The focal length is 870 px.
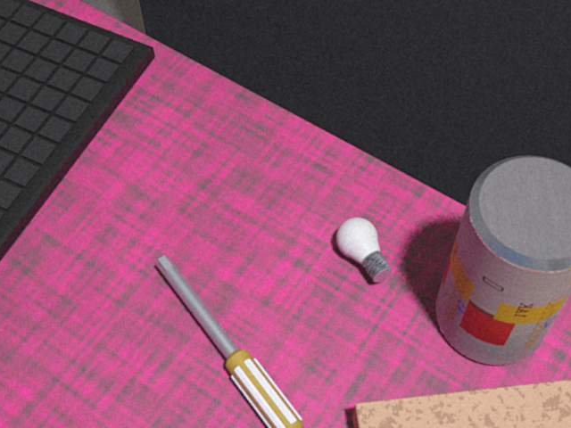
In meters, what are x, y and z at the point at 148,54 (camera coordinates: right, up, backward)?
(-0.096, 0.112, -0.611)

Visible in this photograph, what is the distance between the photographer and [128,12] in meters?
1.496

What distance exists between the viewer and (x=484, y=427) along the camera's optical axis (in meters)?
0.453

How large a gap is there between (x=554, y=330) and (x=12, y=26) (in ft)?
1.379

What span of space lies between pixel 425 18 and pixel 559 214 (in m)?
0.561

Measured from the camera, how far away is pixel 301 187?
56.4 centimetres

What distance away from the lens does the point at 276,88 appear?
1200 millimetres

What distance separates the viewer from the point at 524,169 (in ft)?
1.387

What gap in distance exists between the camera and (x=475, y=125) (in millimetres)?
1008

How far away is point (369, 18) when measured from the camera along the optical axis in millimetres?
981

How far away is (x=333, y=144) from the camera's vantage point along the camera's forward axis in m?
0.583

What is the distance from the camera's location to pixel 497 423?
455 millimetres

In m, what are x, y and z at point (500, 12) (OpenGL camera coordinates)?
(0.214, 0.202, -0.860)

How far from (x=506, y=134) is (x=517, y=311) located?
0.586 metres

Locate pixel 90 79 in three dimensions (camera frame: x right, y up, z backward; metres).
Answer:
(-0.132, 0.091, -0.591)

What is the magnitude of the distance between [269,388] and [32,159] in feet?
0.712
